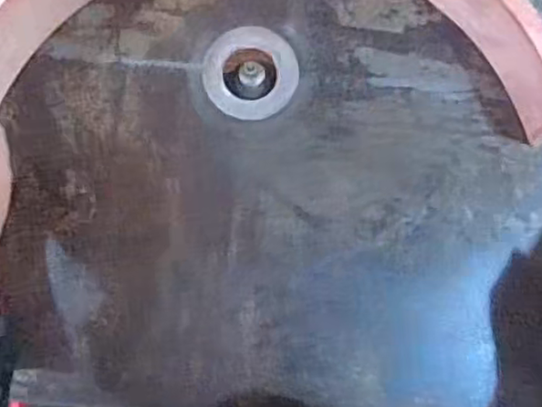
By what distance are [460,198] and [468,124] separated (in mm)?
75

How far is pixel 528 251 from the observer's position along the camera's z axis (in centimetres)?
59.4

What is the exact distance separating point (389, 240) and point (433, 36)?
21.1 centimetres

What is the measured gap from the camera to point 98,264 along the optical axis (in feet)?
1.993

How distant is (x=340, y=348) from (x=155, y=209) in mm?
222

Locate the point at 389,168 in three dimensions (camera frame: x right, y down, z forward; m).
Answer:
(0.117, -0.034, 0.613)

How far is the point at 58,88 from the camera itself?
2.081 ft

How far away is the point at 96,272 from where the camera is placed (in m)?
0.607

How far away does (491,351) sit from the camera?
1.908 feet

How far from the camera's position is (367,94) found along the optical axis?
2.045ft

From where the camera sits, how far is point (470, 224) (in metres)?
0.602

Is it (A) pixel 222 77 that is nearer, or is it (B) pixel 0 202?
(B) pixel 0 202

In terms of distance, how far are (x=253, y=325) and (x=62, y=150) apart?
25.1 cm

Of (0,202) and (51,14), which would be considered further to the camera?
(51,14)

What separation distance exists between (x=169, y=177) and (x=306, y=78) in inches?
6.58

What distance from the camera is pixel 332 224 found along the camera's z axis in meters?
0.604

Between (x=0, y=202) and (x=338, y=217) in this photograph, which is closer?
(x=0, y=202)

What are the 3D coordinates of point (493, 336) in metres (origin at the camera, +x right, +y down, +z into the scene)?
(0.213, 0.127, 0.583)

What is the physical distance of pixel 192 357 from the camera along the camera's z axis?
59.2 cm

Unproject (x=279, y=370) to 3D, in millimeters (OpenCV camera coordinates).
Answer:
(9, 159, 588)

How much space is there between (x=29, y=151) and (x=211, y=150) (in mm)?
177
